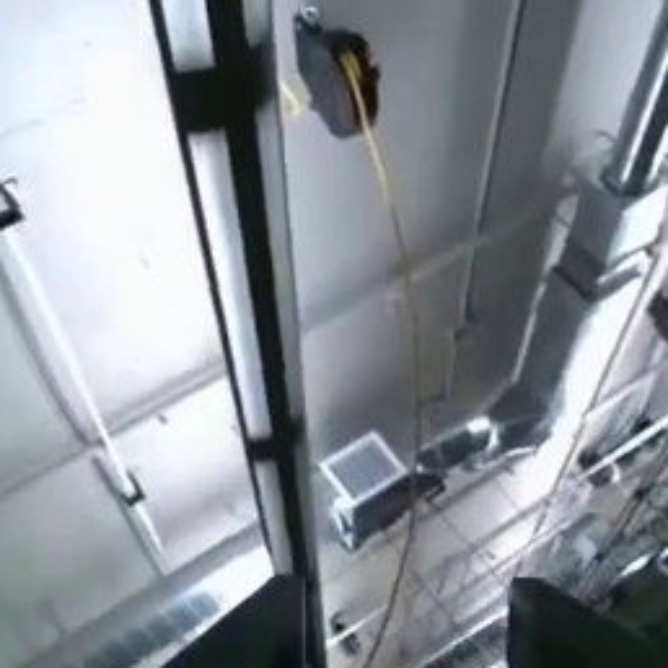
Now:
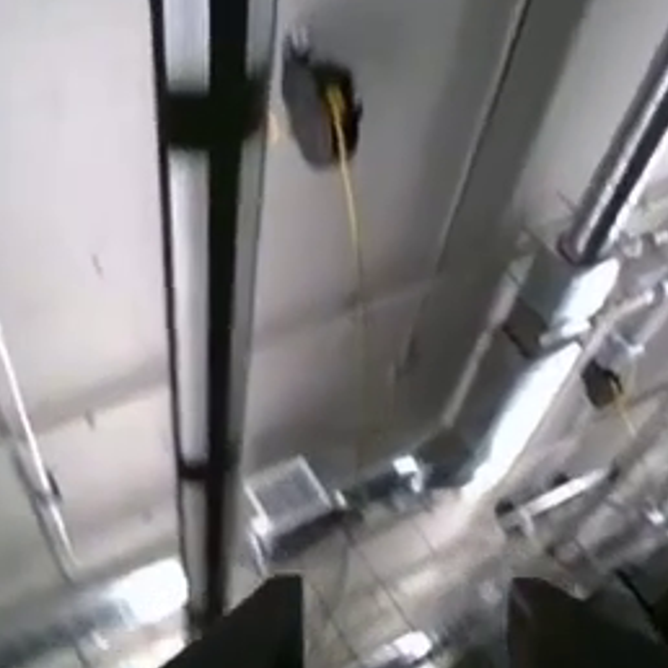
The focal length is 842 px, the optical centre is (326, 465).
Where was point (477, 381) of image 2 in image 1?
[539, 332]
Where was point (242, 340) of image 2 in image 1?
[289, 313]
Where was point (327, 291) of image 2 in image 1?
[374, 261]
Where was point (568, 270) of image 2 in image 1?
[616, 203]
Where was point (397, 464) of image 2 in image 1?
[470, 427]
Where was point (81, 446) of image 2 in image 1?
[157, 444]
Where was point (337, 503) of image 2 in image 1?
[416, 473]
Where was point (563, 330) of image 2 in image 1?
[620, 266]
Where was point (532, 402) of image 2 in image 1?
[598, 345]
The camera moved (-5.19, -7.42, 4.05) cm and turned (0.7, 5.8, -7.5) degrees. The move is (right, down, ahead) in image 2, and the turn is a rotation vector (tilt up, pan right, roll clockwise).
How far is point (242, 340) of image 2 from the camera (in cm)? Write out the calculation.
Same point in image 1: (289, 313)
Lens distortion: small
Without the rotation = (289, 313) rotated by (-0.7, -5.8, 7.5) degrees = (223, 313)
Parallax in y = 313 - 340 = -27 px
Pixels from centre = 313 - 465 = -152 px
Depth = (focal length × move down - pixels from centre × move ahead) / parallax = (842 × (-7.42) - (-152) × 4.05) / (-27) = (-6247.64 - (-615.6)) / (-27) = -5632.04 / (-27) = 208.6 cm
